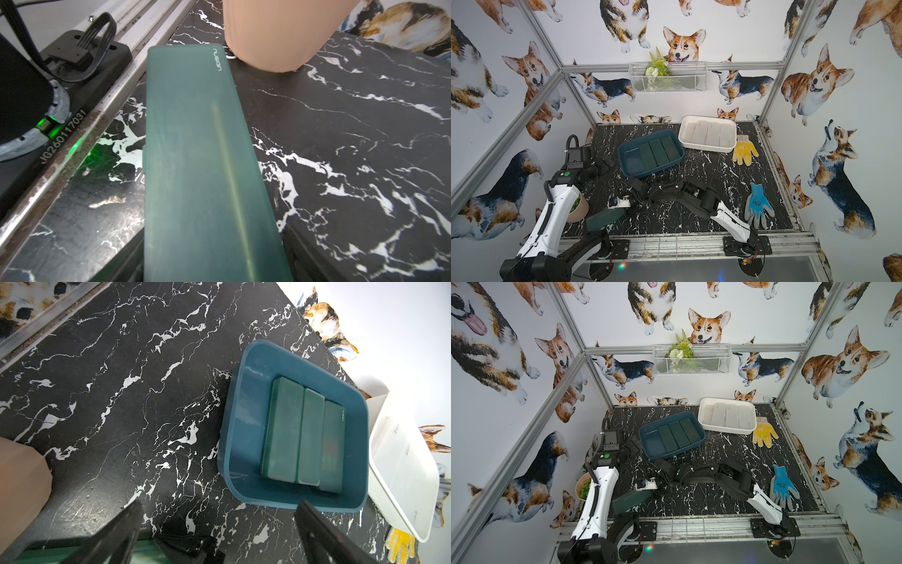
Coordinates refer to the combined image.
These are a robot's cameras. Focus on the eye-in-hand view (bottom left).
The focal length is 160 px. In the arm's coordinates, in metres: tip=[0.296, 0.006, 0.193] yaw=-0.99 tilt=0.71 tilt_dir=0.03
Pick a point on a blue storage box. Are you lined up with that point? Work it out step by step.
Blue storage box: pixel (244, 404)
Where the gripper would land, going straight down: (175, 465)
Error right in the picture ≈ 0.131 m
Error up in the picture ≈ 0.107 m
Picture right, in the arm's axes = (cos(yaw), sin(yaw)) = (cos(-0.99), sin(-0.99)) = (0.549, -0.836)
Picture up, in the arm's axes = (-sin(yaw), cos(yaw)) = (0.836, 0.549)
Move = error right * picture right + error up * picture up = 0.131 * (0.549, -0.836) + 0.107 * (0.836, 0.549) = (0.161, -0.051) m
Target = tip + move = (0.296, 0.006) + (0.161, -0.051) = (0.457, -0.045) m
Distance to move = sqrt(0.161^2 + (-0.051)^2) = 0.169 m
Lined up (within 0.02 m)? 0.169 >= 0.02, so no
